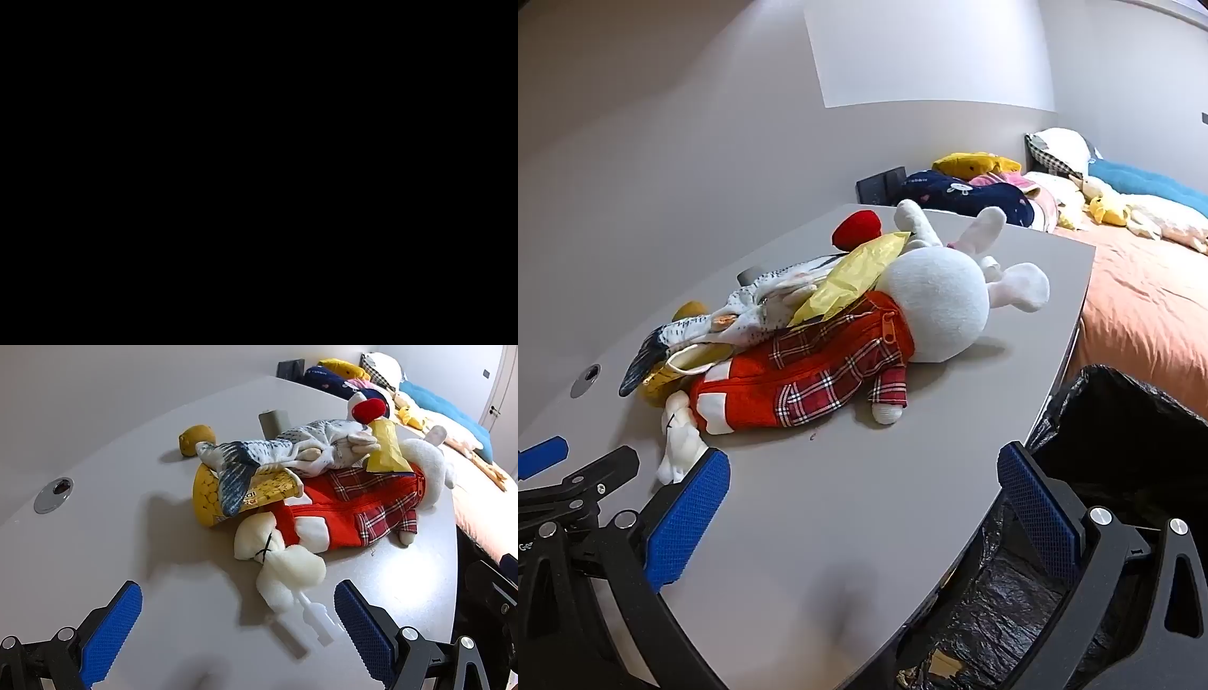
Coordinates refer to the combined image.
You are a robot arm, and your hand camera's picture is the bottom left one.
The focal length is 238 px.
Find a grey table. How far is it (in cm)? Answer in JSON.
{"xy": [66, 547], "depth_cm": 18.7}
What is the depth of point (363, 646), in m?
0.08
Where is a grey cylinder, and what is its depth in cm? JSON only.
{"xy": [275, 423], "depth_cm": 25.8}
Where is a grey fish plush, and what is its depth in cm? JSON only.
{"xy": [277, 448], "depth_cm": 18.5}
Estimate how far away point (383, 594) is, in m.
0.17
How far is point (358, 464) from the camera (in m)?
0.22
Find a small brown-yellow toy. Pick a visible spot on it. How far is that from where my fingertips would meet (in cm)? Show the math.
Where the fingertips would meet: pixel (239, 585), depth ≈ 13.1 cm
Small brown-yellow toy: pixel (196, 436), depth ≈ 26.0 cm
Forward = object depth - fingertip depth = 26.0 - 13.1 = 12.9 cm
Right of the fingertips ≈ -5.0 cm
Down from the fingertips ≈ -13.6 cm
Straight-line distance = √(forward² + right² + down²) = √(12.9² + (-5.0)² + (-13.6)²) = 19.4 cm
